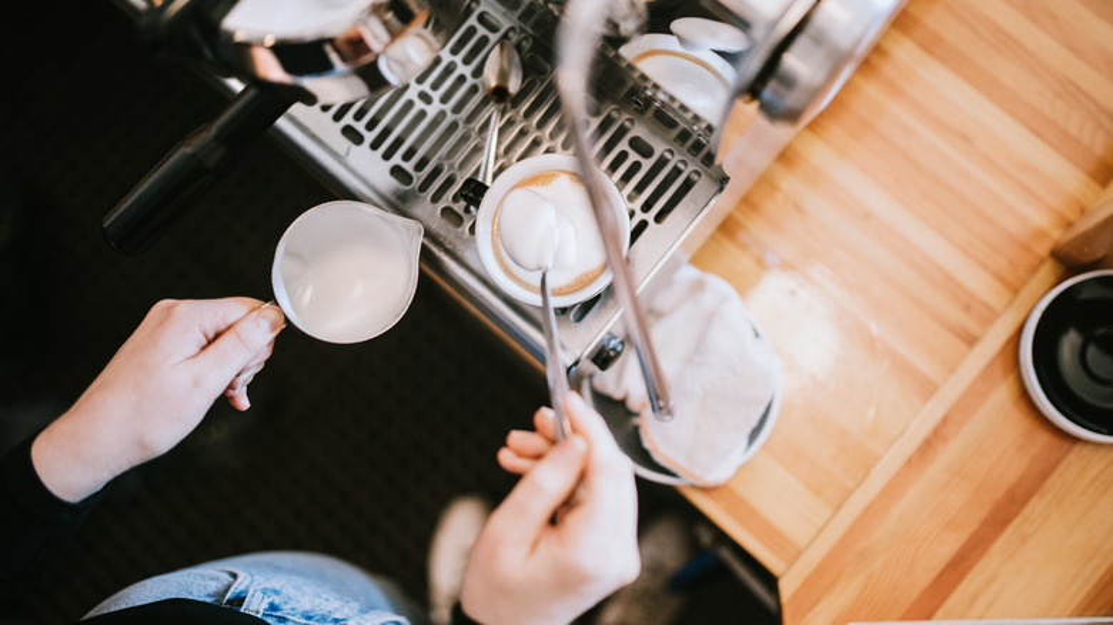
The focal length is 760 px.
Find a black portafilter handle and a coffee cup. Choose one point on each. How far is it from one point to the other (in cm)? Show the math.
Black portafilter handle: at (193, 169), depth ≈ 39.9 cm
Coffee cup: at (574, 219), depth ≈ 44.3 cm
Difference in the image plane ≈ 20.2 cm
Depth difference = 44.3 − 39.9 = 4.4 cm
Total distance = √(difference in the image plane² + depth difference²) = √(20.2² + 4.4²) = 20.7 cm
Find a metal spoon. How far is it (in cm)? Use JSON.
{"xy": [501, 96], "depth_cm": 49.3}
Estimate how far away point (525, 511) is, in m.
0.434
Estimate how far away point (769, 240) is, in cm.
64.8
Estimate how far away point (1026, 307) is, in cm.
62.5
